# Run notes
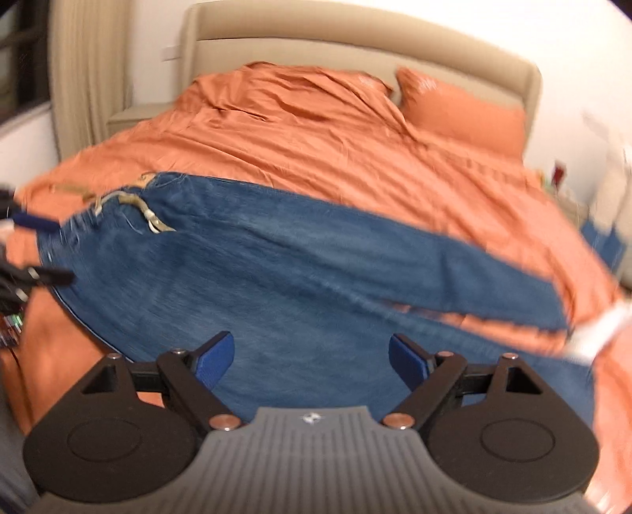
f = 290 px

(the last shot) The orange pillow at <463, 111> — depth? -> 108.2 cm.
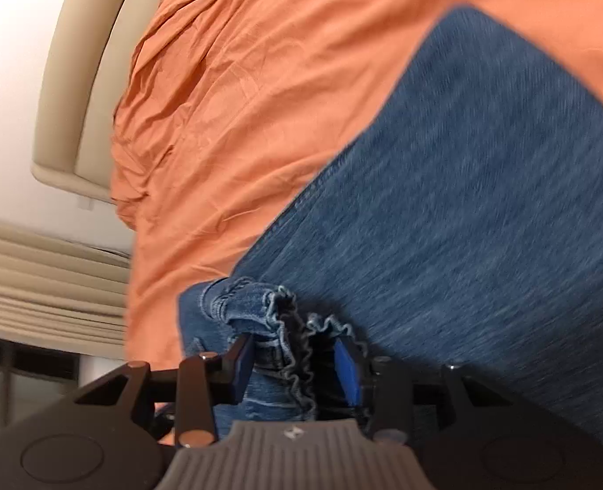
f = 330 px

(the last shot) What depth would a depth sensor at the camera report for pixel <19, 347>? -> 127.3 cm.
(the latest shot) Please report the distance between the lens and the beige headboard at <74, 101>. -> 99.8 cm.
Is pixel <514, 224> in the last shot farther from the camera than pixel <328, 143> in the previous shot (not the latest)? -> No.
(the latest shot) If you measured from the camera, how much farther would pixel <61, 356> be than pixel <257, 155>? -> 106.8 cm.
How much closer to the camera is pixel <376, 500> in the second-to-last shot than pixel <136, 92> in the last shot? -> 75.4 cm.
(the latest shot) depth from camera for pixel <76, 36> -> 80.9 cm.
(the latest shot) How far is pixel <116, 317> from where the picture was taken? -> 143.4 cm.
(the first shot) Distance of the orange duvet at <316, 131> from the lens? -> 95.4 cm.
